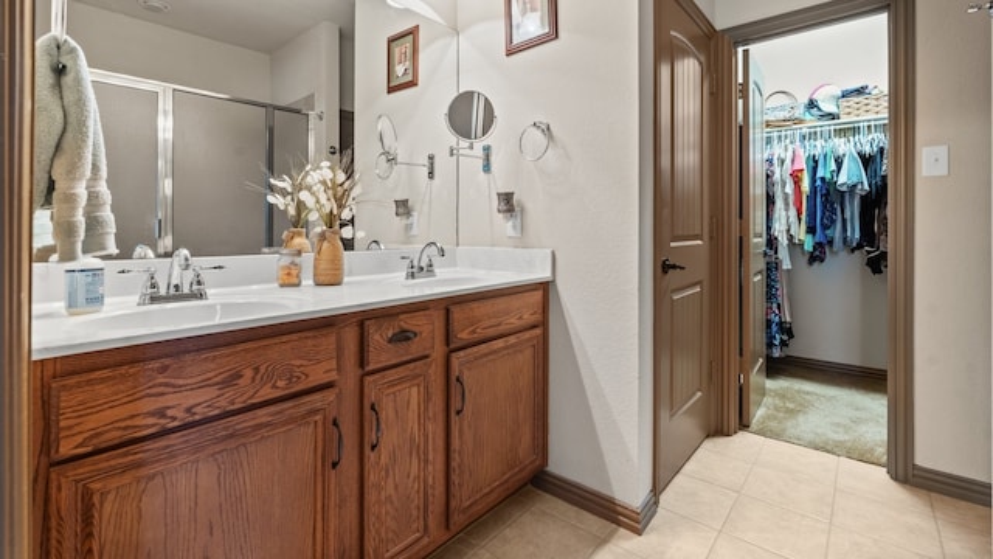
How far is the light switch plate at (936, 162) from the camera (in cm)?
183.2
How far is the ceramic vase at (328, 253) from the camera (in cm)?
164.6
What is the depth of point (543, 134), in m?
1.933
